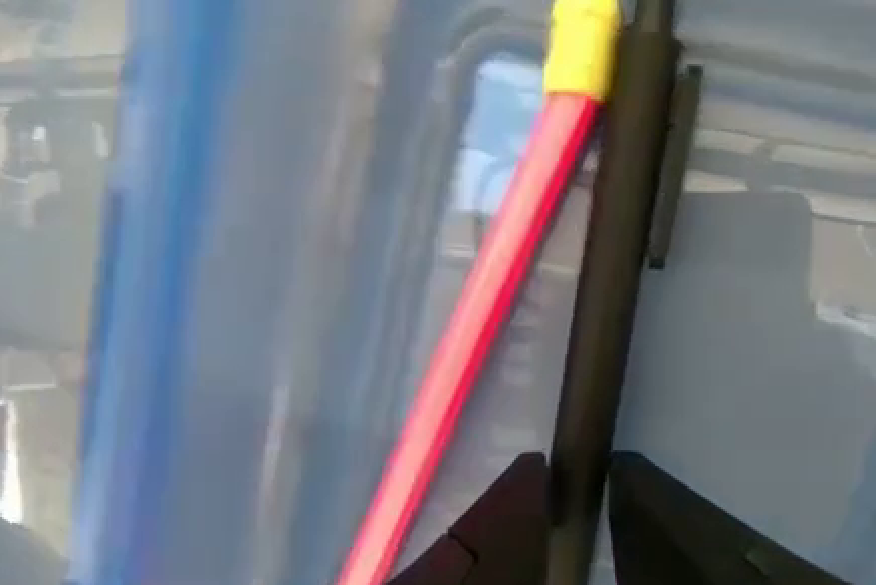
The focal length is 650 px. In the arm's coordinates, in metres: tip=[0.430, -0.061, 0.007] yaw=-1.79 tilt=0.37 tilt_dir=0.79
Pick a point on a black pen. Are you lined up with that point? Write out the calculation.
Black pen: at (589, 302)
Spot straight below the gripper: (575, 475)
Gap right in the picture: about 0.003 m
Gap up in the picture: about 0.029 m
Picture right, in the arm's axes = (cos(yaw), sin(yaw)) = (cos(-1.79), sin(-1.79)) = (-0.217, -0.976)
Picture up, in the arm's axes = (-sin(yaw), cos(yaw)) = (0.976, -0.217)
Move = gap right * picture right + gap up * picture up = 0.003 * (-0.217, -0.976) + 0.029 * (0.976, -0.217) = (0.028, -0.009) m
New position = tip + move = (0.430, -0.061) + (0.028, -0.009) = (0.458, -0.070) m
Length of the move = sqrt(0.028^2 + (-0.009)^2) = 0.029 m
Lined up (within 0.02 m)? 0.029 >= 0.02, so no
